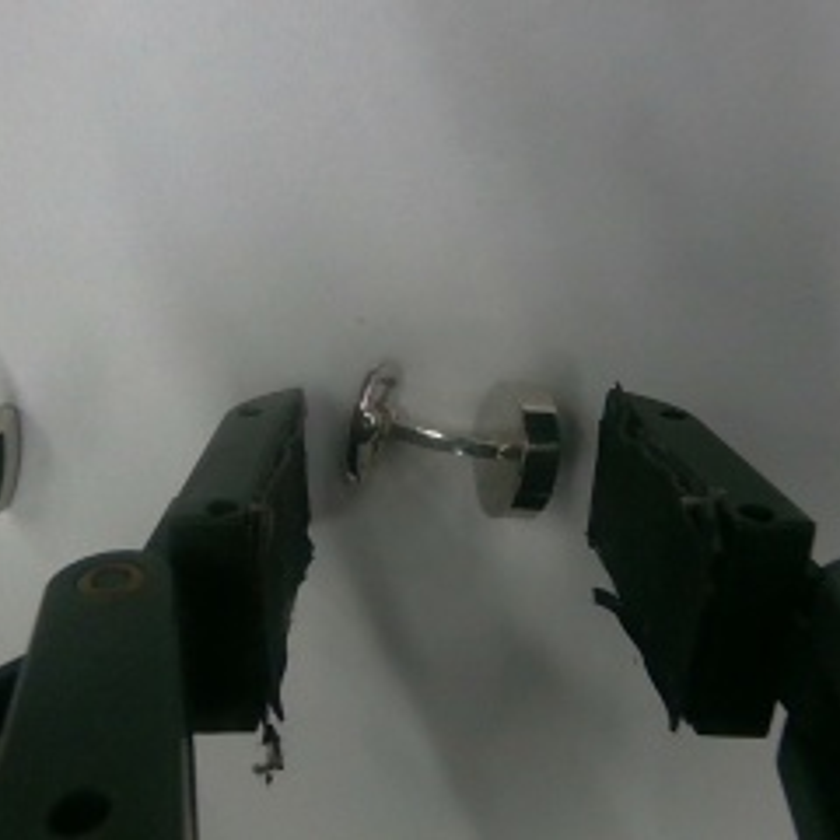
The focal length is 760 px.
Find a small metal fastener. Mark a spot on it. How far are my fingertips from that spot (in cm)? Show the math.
Where the fingertips would meet: at (437, 463), depth ≈ 11.2 cm
Small metal fastener: at (516, 446), depth ≈ 10.0 cm
Forward = object depth - fingertip depth = 10.0 - 11.2 = -1.2 cm
Right of the fingertips ≈ 0.9 cm
Down from the fingertips ≈ -0.3 cm
Straight-line distance = √(forward² + right² + down²) = √((-1.2)² + 0.9² + (-0.3)²) = 1.5 cm
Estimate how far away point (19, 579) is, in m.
0.115
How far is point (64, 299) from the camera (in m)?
0.103
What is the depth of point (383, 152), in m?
0.100
